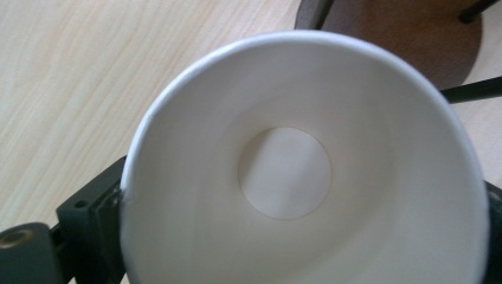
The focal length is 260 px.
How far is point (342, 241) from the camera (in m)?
0.101
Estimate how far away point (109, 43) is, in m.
0.182
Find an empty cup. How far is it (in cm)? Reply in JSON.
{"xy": [284, 172], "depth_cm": 16.4}
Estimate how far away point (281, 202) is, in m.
0.164
